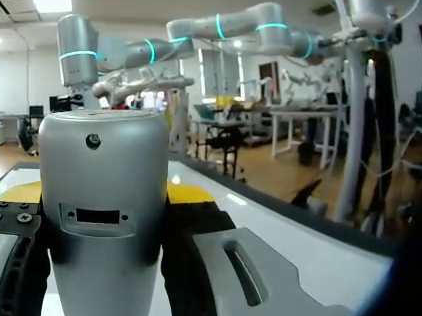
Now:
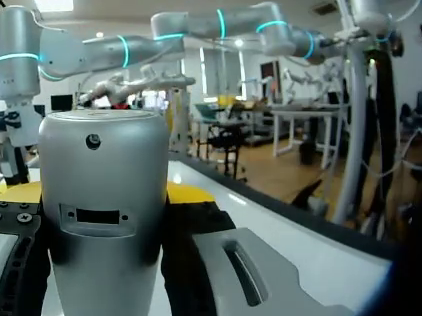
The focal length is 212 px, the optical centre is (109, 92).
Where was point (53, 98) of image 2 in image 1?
[52, 99]
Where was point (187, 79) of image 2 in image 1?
[186, 80]
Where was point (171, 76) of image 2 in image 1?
[170, 77]
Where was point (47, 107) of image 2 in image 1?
[45, 108]
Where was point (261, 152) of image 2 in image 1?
[260, 152]
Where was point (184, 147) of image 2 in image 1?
[183, 148]
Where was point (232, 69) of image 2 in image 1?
[231, 70]
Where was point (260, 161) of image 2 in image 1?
[259, 161]
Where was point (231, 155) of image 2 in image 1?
[230, 156]
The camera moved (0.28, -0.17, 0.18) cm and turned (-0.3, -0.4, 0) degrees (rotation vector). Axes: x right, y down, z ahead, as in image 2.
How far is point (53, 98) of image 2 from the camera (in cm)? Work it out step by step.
In image 1: (52, 99)
Lens distortion: small
Without the rotation = (52, 99) rotated by (0.3, 0.4, 0) degrees = (54, 98)
Parallax in x = 54 - 53 = 1 px, too small to triangulate
Depth by eye ~ 467.0 cm
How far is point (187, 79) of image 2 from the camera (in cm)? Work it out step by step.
In image 1: (186, 80)
Lens distortion: too large to triangulate
Depth by eye ~ 209.7 cm
